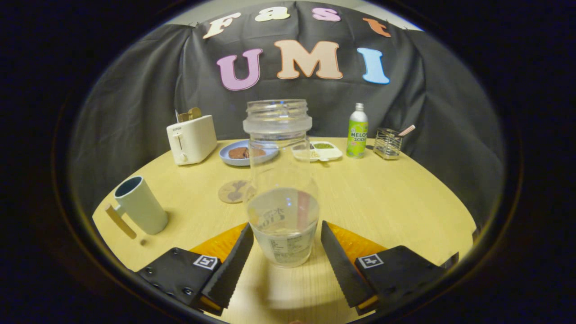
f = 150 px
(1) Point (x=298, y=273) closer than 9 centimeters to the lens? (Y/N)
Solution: N.
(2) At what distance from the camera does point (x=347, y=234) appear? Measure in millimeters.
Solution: About 113 millimeters.
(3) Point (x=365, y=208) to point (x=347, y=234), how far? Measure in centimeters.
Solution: About 16.0 centimeters.
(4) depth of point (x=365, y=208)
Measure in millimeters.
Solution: About 244 millimeters.
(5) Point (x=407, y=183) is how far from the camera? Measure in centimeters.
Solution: About 29.9 centimeters.
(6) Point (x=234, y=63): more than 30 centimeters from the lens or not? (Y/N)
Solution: Y.
